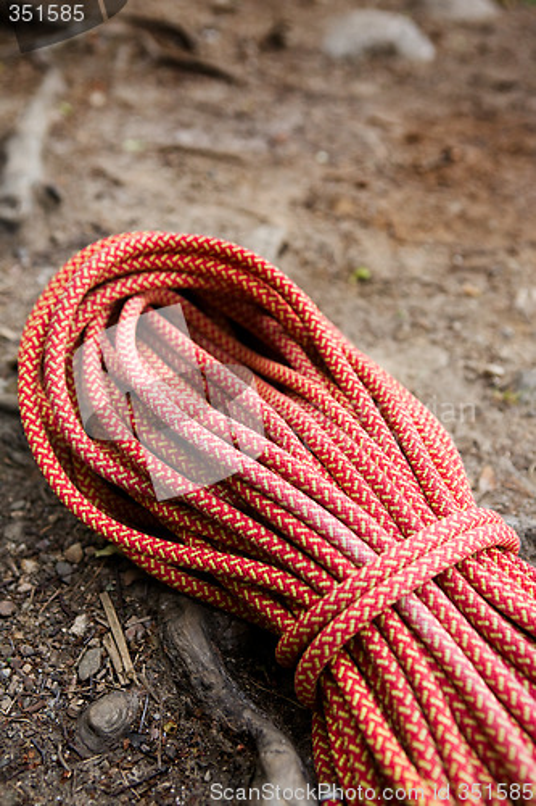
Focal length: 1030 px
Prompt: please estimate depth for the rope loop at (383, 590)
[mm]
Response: 413 millimetres

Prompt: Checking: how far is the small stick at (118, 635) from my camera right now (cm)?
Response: 47.1 centimetres

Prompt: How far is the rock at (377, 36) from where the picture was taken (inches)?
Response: 36.5 inches

